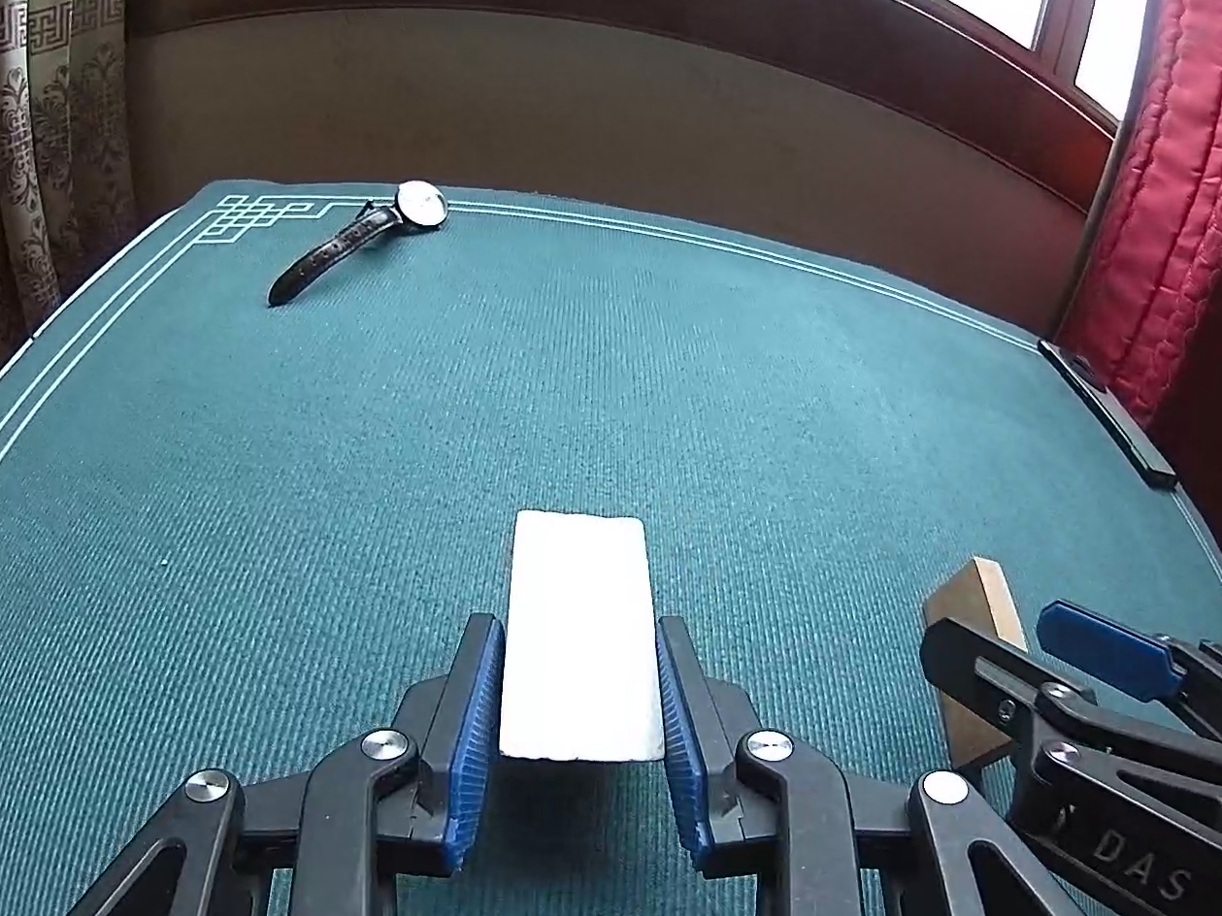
Operator: How far does the wooden block at (977, 599) sit from the white rectangular block at (578, 687)?
1. 12.7 centimetres
2. 25.2 centimetres
Robot: 1
Operator: Not the length, the width: how wide is the white rectangular block at (578, 687)?
1. 5.0 centimetres
2. 2.7 centimetres
Robot: 2
Operator: Which is closer: the wooden block at (977, 599), the white rectangular block at (578, 687)?
1. the wooden block
2. the white rectangular block
Robot: 2
